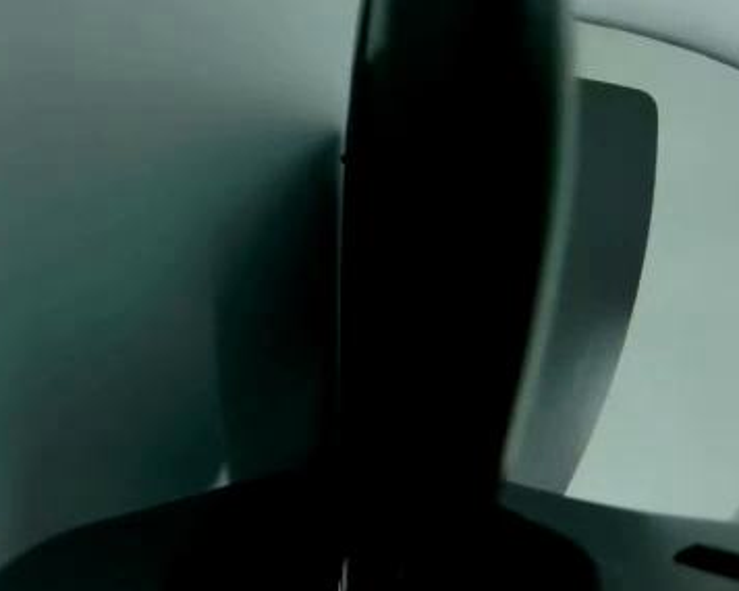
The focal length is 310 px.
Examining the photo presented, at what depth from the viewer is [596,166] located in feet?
0.796

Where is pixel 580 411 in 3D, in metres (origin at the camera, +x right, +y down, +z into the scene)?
(0.228, 0.124, 0.288)

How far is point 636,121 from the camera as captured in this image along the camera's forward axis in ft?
0.722

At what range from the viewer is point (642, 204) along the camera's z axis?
234 mm

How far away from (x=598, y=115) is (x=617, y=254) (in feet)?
0.434

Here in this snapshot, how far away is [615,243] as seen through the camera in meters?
0.250

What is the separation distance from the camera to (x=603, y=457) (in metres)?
0.450

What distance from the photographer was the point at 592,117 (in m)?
0.234

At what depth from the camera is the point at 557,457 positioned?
304 mm

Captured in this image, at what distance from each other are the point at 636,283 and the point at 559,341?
0.314ft

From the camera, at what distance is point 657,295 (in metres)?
0.378

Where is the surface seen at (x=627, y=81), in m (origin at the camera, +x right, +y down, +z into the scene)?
(0.370, -0.316, 0.328)

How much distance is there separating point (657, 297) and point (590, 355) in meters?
0.245

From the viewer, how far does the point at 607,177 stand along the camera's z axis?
0.241 metres

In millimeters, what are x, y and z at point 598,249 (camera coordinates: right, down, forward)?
(216, -45, 256)

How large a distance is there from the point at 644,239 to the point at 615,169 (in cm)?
7.2
